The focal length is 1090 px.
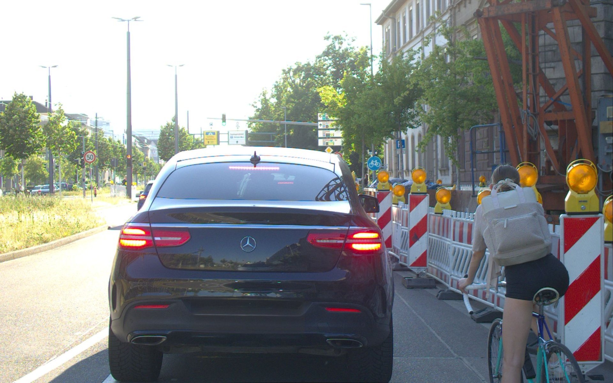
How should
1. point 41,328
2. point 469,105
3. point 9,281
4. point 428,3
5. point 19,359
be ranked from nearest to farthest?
point 19,359 < point 41,328 < point 9,281 < point 469,105 < point 428,3

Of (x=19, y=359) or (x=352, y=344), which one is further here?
(x=19, y=359)

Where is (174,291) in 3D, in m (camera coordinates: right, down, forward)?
(-0.84, 0.67, 7.07)

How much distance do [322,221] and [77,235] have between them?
18753 millimetres

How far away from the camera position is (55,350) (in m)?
9.47

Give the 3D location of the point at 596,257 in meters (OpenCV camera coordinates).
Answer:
(1.99, 0.47, 7.43)

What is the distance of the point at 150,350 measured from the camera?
7.09 metres

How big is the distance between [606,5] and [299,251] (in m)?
11.5

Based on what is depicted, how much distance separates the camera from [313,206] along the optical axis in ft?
23.9

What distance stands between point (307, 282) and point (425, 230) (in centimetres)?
857

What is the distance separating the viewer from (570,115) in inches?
624

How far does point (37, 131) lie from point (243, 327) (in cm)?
4461

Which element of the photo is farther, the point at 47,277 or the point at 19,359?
the point at 47,277

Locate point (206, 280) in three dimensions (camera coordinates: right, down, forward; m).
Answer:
(-0.63, 0.59, 7.01)

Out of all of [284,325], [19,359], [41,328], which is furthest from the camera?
[41,328]

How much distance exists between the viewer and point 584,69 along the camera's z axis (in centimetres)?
1476

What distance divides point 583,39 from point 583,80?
9.11 feet

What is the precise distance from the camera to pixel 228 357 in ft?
24.1

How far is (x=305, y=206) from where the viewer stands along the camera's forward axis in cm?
728

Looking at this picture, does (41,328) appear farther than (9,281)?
No

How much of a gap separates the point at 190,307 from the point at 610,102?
959cm

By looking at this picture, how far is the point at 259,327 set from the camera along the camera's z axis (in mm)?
6986

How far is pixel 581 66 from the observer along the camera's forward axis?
1471cm
